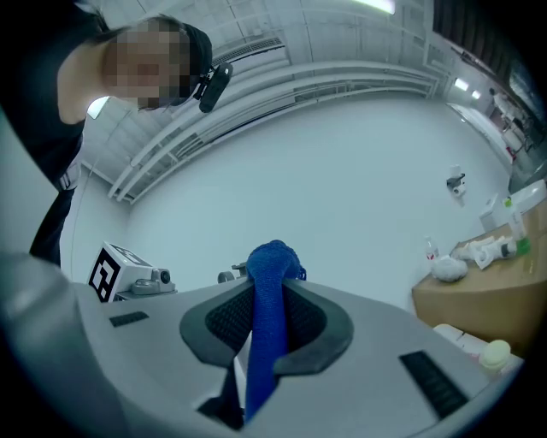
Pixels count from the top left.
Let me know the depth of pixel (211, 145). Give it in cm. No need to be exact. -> The depth is 134 cm.
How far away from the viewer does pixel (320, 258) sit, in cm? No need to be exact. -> It's about 66 cm away.
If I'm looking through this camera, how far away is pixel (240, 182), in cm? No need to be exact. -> Its depth is about 106 cm.
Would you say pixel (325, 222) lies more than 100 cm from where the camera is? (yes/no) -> No.
